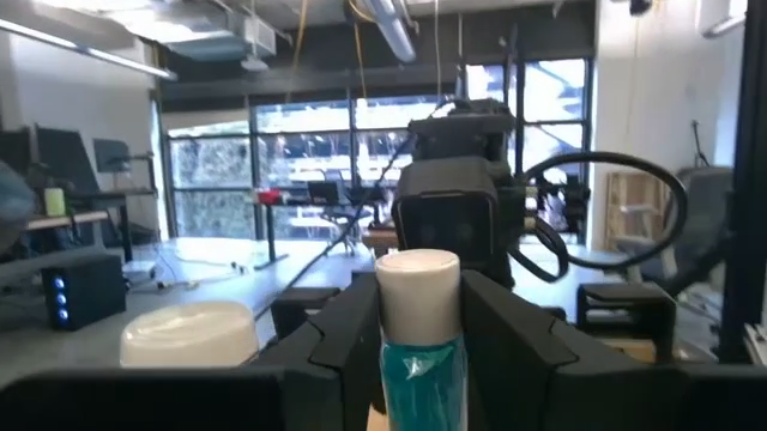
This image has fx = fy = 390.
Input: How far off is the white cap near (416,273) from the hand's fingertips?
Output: 1.7 cm.
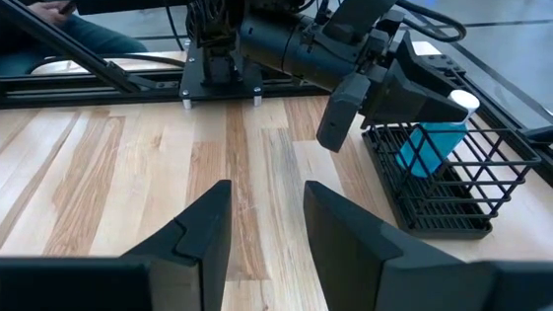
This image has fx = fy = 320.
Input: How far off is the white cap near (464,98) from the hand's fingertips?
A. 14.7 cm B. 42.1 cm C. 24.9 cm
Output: C. 24.9 cm
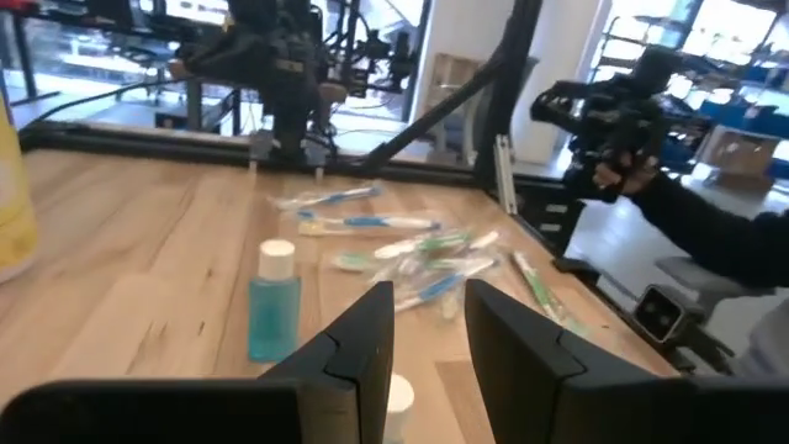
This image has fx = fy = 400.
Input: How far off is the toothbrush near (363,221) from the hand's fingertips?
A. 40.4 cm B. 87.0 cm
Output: A. 40.4 cm
